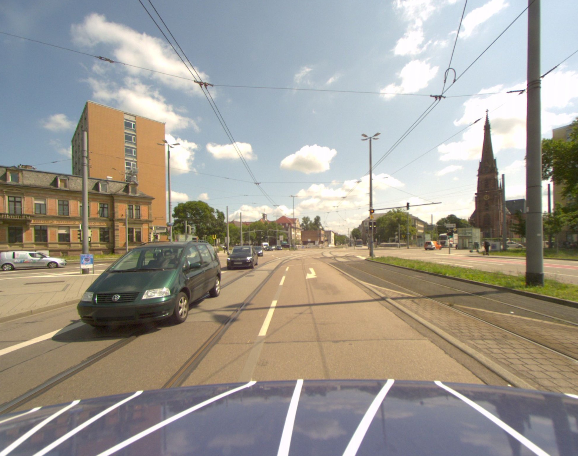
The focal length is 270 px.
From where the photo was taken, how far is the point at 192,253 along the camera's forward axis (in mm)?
7221

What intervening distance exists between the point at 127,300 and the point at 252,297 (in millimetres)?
4537

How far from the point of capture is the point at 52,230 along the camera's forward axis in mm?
43309

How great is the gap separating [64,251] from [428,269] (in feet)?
171

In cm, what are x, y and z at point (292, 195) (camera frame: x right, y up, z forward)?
(124, 828, 7061)

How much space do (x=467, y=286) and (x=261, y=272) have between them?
11.1 m

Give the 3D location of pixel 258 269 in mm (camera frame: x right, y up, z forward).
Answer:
(-2037, -2917, 18506)

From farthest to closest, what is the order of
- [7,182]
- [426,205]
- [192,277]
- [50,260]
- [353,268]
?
[7,182] > [426,205] > [50,260] > [353,268] > [192,277]

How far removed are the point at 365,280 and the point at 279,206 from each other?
1637cm

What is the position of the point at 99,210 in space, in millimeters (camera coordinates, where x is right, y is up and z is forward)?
(-32065, 2839, 47540)

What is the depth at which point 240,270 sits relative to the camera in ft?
61.5

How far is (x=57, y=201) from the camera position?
44066mm

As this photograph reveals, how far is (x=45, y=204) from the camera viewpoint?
142 ft

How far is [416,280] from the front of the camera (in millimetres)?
11764

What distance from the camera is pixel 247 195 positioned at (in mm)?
24034

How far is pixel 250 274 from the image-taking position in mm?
15835

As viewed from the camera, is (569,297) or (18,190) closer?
(569,297)

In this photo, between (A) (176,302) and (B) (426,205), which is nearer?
(A) (176,302)

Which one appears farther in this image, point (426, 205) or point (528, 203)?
point (426, 205)

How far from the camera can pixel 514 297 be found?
23.6 ft

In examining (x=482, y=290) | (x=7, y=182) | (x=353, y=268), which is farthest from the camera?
(x=7, y=182)

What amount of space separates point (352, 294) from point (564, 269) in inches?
613

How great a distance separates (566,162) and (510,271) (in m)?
35.0
